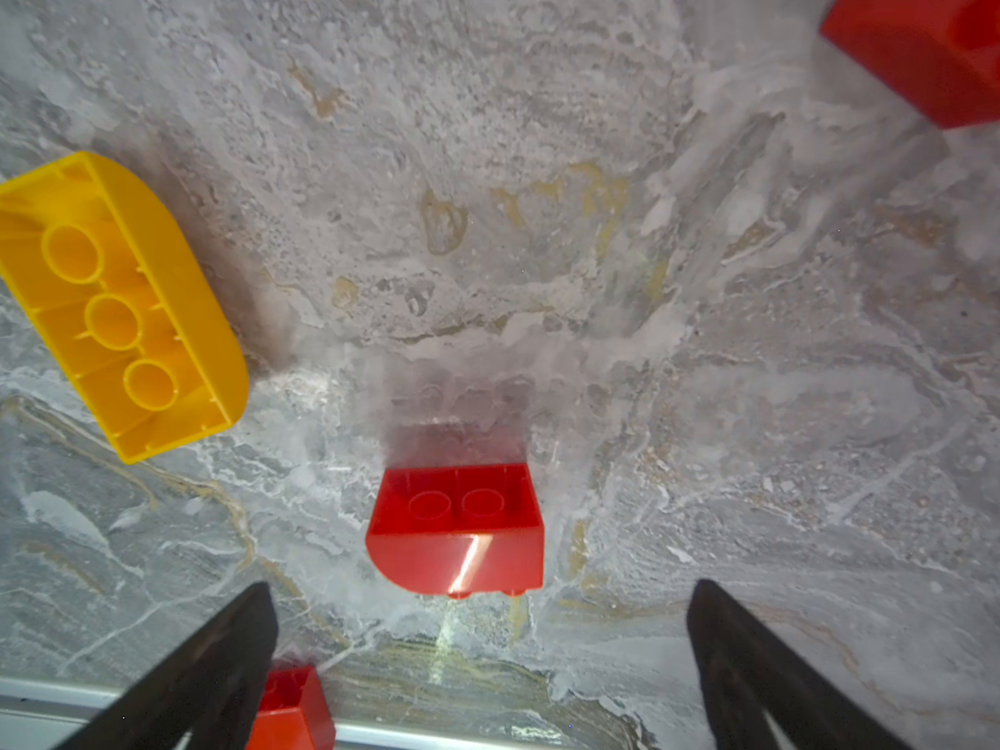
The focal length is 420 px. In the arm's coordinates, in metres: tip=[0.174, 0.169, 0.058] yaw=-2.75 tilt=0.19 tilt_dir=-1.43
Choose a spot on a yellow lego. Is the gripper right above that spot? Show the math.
Yellow lego: at (85, 245)
Going straight down, the gripper lands at: (474, 545)
Gap right in the picture ≈ -0.092 m
Gap up in the picture ≈ 0.073 m
Picture right, in the arm's axes = (cos(yaw), sin(yaw)) = (cos(-2.75), sin(-2.75)) = (-0.924, -0.382)
Picture up, in the arm's axes = (-sin(yaw), cos(yaw)) = (0.382, -0.924)
Move = gap right · picture right + gap up · picture up = -0.092 · (-0.924, -0.382) + 0.073 · (0.382, -0.924) = (0.113, -0.032) m
Target = tip + move = (0.174, 0.169) + (0.113, -0.032) = (0.287, 0.137) m
Length of the move = √(0.113² + (-0.032)²) = 0.117 m
Lined up (within 0.02 m)? 0.117 ≥ 0.02, so no
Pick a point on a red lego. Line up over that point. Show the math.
Red lego: at (960, 84)
Going straight down, the gripper lands at: (474, 545)
Gap right in the picture ≈ 0.119 m
Gap up in the picture ≈ 0.109 m
Picture right, in the arm's axes = (cos(yaw), sin(yaw)) = (cos(-2.75), sin(-2.75)) = (-0.924, -0.382)
Picture up, in the arm's axes = (-sin(yaw), cos(yaw)) = (0.382, -0.924)
Move = gap right · picture right + gap up · picture up = 0.119 · (-0.924, -0.382) + 0.109 · (0.382, -0.924) = (-0.068, -0.146) m
Target = tip + move = (0.174, 0.169) + (-0.068, -0.146) = (0.106, 0.023) m
Length of the move = √((-0.068)² + (-0.146)²) = 0.161 m
Lined up to begin with (within 0.02 m)? 0.161 ≥ 0.02, so no
